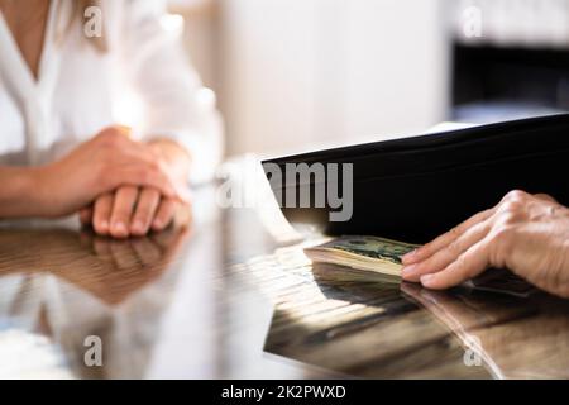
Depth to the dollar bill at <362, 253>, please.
About 1.21 m
